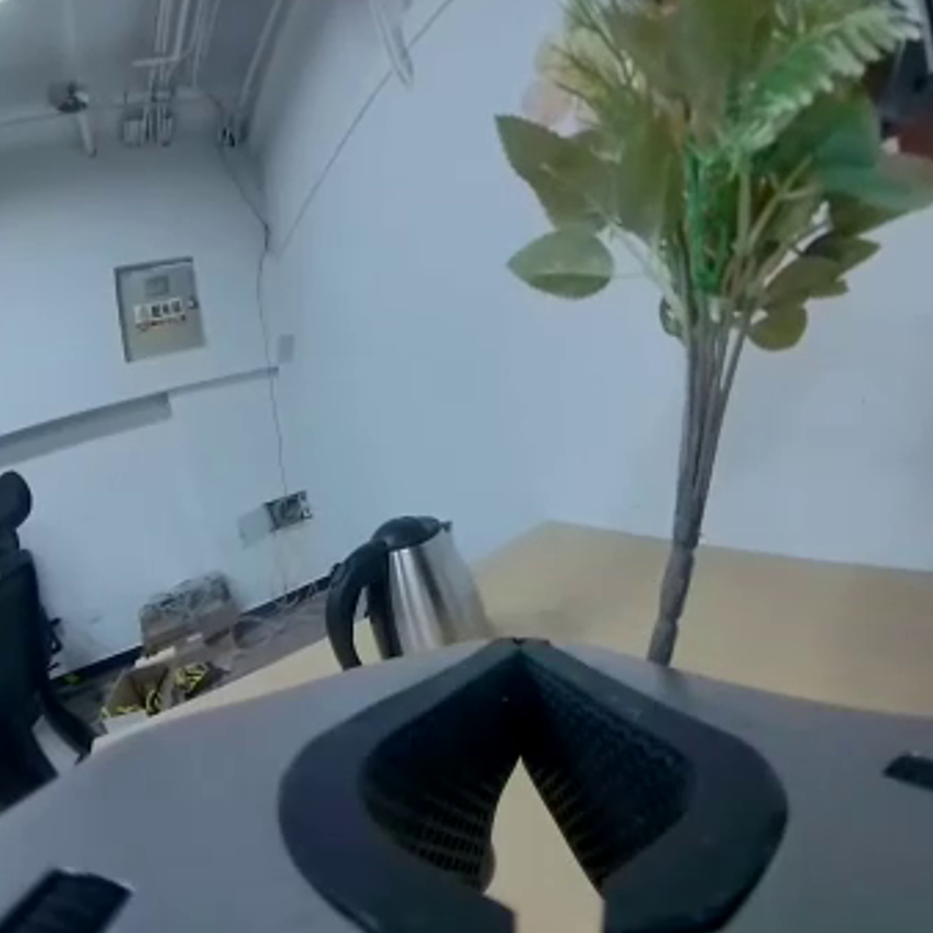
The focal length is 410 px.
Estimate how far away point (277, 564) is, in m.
2.311
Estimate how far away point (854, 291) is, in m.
0.437
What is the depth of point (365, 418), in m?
1.641
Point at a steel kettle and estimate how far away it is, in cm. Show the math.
Position in the image: (423, 592)
Opposite edges: (327, 604), (467, 571)
Apparent size = √((467 − 327)² + (604 − 571)²) = 144 px
Actual size ≈ 16.9 cm
Depth = focal length × actual size ÷ apparent size = 410 × 16.9 ÷ 144 = 48.1 cm
